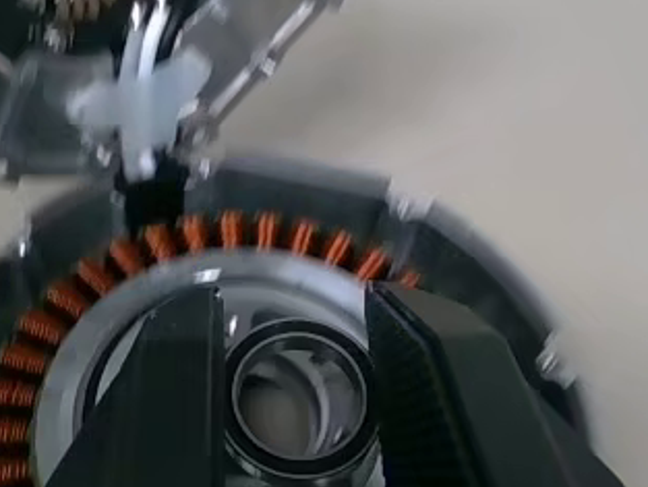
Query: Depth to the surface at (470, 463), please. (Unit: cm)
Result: It's 6.6 cm away.
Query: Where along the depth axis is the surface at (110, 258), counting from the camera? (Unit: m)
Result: It's roughly 0.131 m from the lens.
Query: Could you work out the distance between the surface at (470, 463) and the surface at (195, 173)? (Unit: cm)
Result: My estimate is 8.4 cm.
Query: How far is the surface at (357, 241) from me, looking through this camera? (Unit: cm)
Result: I'd estimate 14.3 cm.
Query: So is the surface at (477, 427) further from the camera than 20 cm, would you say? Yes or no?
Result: no
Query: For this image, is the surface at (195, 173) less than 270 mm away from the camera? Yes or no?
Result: yes
